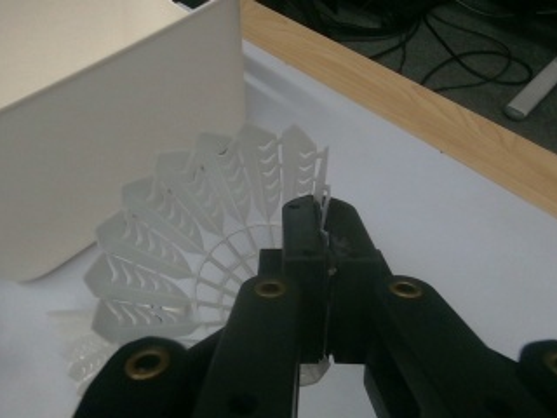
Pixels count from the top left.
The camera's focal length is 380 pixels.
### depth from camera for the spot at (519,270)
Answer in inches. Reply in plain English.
The spot at (519,270) has a depth from the camera of 11.6 inches.

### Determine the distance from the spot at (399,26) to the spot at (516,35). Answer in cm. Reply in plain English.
The distance of the spot at (399,26) from the spot at (516,35) is about 46.3 centimetres.

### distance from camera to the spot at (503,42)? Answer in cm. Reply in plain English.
Relative to the camera, the spot at (503,42) sits at a depth of 149.1 centimetres.

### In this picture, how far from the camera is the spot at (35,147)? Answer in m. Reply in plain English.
The estimated depth of the spot at (35,147) from the camera is 0.207 metres.

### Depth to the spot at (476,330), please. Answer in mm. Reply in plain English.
Along the camera's viewing axis, the spot at (476,330) is 271 millimetres out.

